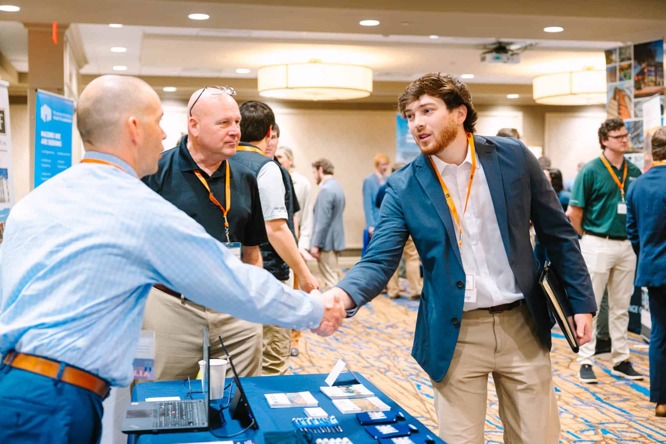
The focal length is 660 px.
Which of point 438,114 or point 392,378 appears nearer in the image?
point 438,114

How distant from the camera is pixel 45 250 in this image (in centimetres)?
150

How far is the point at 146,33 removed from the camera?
25.1 feet

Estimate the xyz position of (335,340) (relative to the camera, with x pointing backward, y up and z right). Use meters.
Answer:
(-6.27, -1.13, 0.02)

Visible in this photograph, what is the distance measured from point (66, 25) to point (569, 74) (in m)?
6.26

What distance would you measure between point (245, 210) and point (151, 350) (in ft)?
3.06

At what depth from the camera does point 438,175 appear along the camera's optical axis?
2.28 m

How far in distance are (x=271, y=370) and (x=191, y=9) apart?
10.3 feet

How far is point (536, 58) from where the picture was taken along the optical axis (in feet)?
29.7

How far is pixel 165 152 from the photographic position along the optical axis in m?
2.82

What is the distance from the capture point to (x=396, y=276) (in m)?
8.37

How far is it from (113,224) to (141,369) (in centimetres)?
64

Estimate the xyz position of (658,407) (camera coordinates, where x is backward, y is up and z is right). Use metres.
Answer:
(-4.07, -1.15, 2.02)

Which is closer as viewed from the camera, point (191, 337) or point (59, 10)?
point (191, 337)

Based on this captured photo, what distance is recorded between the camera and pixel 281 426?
1877 millimetres

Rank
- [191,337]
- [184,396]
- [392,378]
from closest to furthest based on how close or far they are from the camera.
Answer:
1. [184,396]
2. [191,337]
3. [392,378]

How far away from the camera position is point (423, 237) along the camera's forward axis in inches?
88.0

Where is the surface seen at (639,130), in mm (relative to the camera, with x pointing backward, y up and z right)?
(-6031, 841, 2819)

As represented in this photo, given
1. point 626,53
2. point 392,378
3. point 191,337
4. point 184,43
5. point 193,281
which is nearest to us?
point 193,281

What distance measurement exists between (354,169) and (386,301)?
4.93m

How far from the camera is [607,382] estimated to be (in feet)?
15.8

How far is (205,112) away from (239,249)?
0.59 metres

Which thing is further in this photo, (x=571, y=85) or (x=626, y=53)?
(x=571, y=85)
